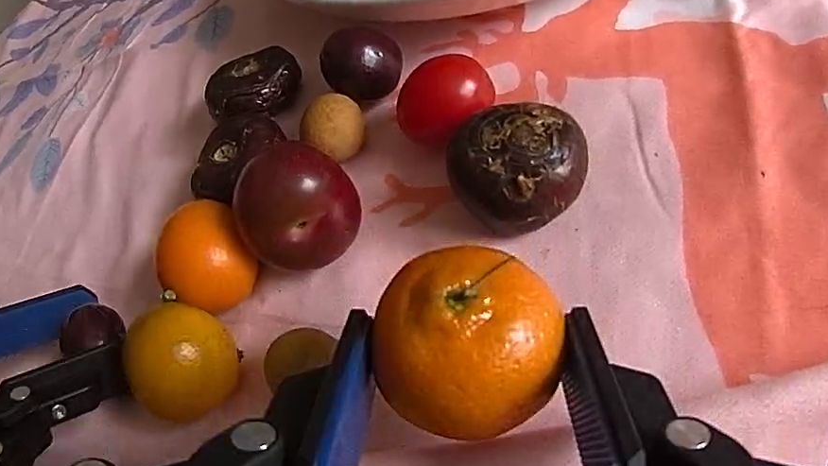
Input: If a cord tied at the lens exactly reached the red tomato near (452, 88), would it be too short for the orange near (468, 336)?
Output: No
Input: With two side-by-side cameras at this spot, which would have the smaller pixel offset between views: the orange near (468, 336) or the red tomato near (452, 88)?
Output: The red tomato
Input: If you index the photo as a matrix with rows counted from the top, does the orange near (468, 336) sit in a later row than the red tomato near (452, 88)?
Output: Yes
